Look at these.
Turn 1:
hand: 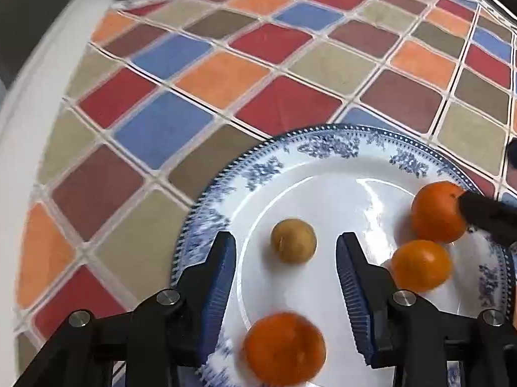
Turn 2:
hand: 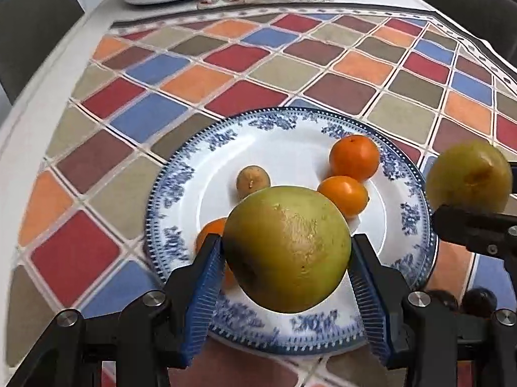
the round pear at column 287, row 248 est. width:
4 centimetres
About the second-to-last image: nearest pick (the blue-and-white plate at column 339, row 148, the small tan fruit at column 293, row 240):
the small tan fruit
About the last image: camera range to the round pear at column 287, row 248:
9 centimetres
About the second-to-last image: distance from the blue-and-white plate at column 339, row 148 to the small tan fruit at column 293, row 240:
8 centimetres
